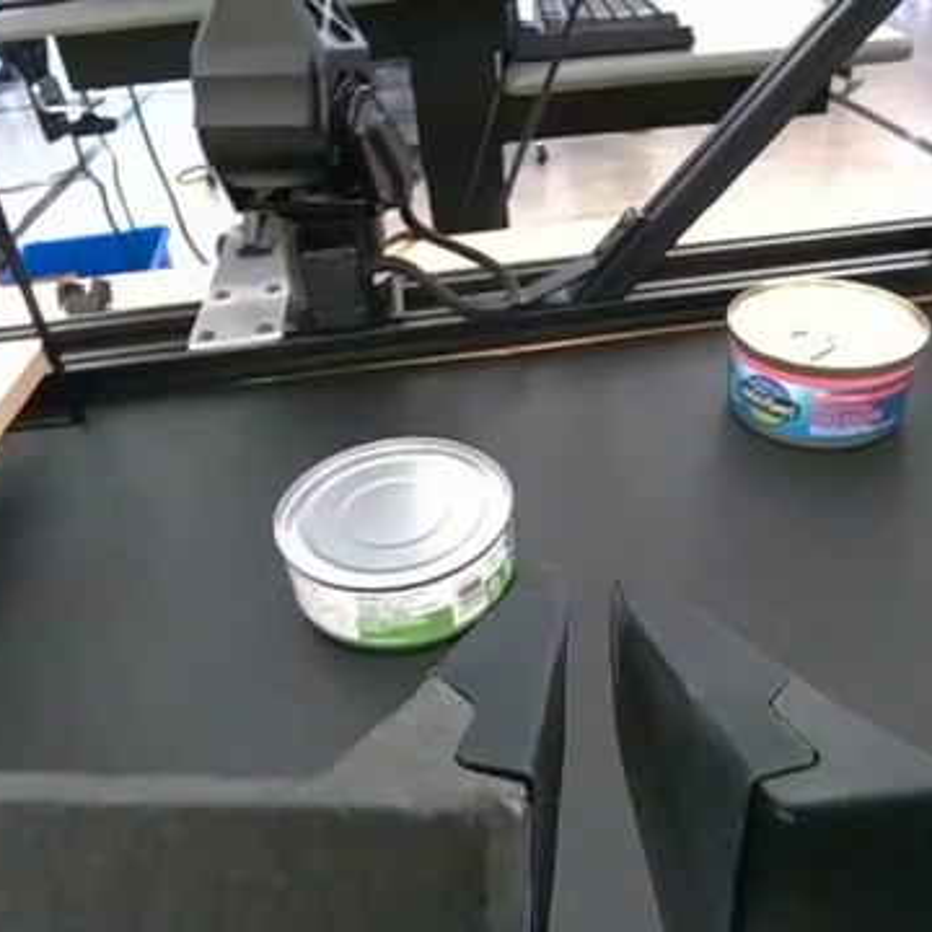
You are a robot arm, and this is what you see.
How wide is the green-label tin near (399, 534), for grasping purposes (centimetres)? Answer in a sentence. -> The physical width of the green-label tin near (399, 534) comes out to 8.3 cm.
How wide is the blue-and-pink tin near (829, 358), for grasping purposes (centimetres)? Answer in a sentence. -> The physical width of the blue-and-pink tin near (829, 358) comes out to 7.8 cm.
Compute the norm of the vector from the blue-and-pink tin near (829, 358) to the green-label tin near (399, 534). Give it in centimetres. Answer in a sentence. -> From the blue-and-pink tin near (829, 358) to the green-label tin near (399, 534) it is 19.7 cm.
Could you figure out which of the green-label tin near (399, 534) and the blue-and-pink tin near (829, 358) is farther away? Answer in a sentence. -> Of the green-label tin near (399, 534) and the blue-and-pink tin near (829, 358), the more remote from the camera is the blue-and-pink tin.
